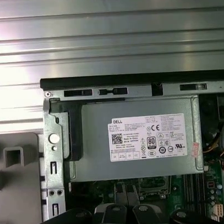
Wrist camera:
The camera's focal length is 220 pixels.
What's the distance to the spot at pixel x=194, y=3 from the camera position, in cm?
39.2 cm
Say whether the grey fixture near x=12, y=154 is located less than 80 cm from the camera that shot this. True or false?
true
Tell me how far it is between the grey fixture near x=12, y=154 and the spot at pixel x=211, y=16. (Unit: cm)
41.7 cm
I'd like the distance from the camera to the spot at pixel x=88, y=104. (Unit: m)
0.217 m
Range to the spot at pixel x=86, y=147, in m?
0.216 m
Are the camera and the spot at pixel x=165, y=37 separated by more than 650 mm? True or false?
false
